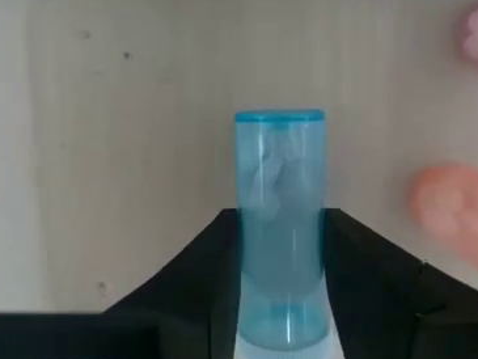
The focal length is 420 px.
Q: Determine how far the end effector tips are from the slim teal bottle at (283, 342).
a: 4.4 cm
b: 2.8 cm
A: b
